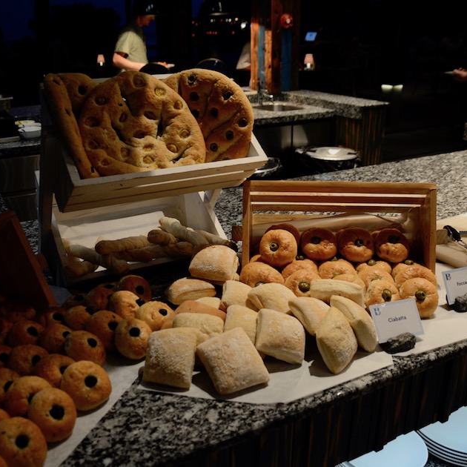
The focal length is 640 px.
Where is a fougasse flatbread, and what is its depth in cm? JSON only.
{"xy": [138, 126], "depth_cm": 128.5}
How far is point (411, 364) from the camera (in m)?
1.063
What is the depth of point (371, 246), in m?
1.290
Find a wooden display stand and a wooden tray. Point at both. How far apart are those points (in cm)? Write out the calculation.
Wooden display stand: at (127, 193), depth ≈ 123.6 cm
Wooden tray: at (341, 210), depth ≈ 132.8 cm
Difference across the image ≈ 43.3 cm
Depth difference = 132.8 - 123.6 = 9.2 cm
Distance = √(difference across the image² + depth difference²) = √(43.3² + 9.2²) = 44.3 cm
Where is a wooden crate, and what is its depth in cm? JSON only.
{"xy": [141, 181], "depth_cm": 121.2}
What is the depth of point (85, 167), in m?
1.191
